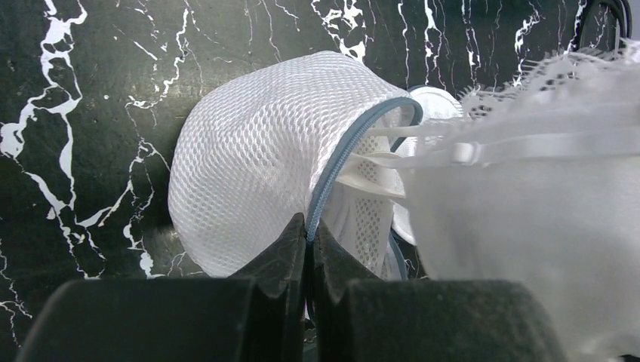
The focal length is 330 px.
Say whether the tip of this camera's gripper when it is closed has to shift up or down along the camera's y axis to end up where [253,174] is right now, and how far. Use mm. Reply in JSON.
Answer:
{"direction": "up", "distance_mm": 23}

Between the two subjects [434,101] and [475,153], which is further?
[434,101]

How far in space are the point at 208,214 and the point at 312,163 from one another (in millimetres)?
85

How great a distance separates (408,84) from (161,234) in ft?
0.868

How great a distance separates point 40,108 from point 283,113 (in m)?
0.159

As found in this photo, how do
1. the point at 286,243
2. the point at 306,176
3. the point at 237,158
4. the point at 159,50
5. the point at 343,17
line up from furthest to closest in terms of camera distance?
the point at 343,17
the point at 159,50
the point at 237,158
the point at 306,176
the point at 286,243

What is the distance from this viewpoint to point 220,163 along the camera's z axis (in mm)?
180

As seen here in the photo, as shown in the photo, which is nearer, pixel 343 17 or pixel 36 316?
pixel 36 316

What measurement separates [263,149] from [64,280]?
0.554 ft

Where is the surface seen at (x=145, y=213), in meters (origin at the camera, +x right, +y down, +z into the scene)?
(-0.120, 0.021, 0.231)

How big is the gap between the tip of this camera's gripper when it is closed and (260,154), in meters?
0.044

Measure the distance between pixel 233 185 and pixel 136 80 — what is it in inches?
4.44

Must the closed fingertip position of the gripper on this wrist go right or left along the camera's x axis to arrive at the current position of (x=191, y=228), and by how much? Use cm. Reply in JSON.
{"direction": "left", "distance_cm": 7.4}

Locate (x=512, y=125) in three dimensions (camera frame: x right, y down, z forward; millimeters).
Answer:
(66, -20, 107)

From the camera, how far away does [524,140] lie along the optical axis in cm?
10.5

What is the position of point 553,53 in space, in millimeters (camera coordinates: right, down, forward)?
(324, -176, 436)

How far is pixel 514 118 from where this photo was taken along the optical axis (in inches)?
4.26

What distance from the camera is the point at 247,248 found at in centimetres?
19.7

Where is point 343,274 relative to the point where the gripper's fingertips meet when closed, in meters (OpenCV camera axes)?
(0.010, 0.005, -0.068)

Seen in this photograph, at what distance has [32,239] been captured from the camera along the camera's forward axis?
20.4cm

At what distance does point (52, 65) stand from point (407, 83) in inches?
11.30

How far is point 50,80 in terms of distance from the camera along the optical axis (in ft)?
0.656

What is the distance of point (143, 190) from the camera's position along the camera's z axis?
23.0cm

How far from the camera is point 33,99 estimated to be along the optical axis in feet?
0.646

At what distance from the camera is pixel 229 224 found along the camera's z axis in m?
0.193

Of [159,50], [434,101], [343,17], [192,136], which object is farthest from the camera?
[434,101]

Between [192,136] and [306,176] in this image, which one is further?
[192,136]
